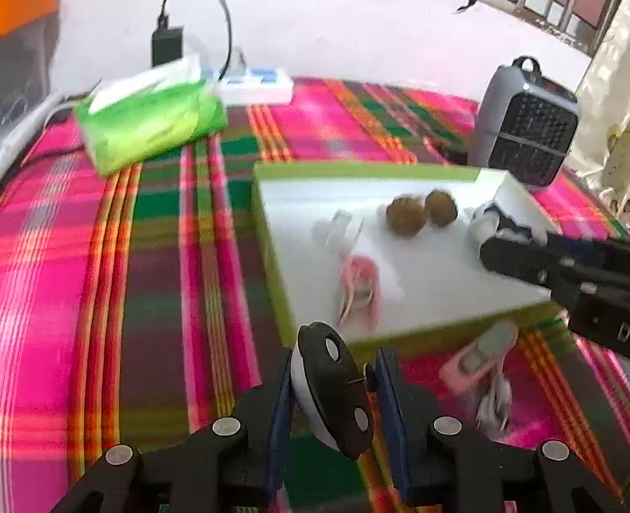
How far are the round black-and-white disc @ x=335, y=409 and pixel x=245, y=175 from each other? Measure in centimetres. My estimate is 22.8 centimetres.
Could you estimate how far the green-rimmed white tray @ x=271, y=243 is from the camera? Measure in centimetres. The green-rimmed white tray @ x=271, y=243 sits about 19.2 centimetres away.
What's the z-distance of pixel x=629, y=190 from the camera? Measure in centimetres. That's 61.9 centimetres.
Estimate the camera's range to the round black-and-white disc @ x=335, y=409. Measure in centimetres. Somewhere near 10.1 centimetres.
Under 45 centimetres from the camera, pixel x=132, y=243? Reply YES or NO. YES
is pixel x=182, y=321 behind pixel x=179, y=236 depth-wise
Reply YES or NO. NO
Is pixel x=379, y=12 at less than 110 centimetres from the camera? Reply YES or NO. YES
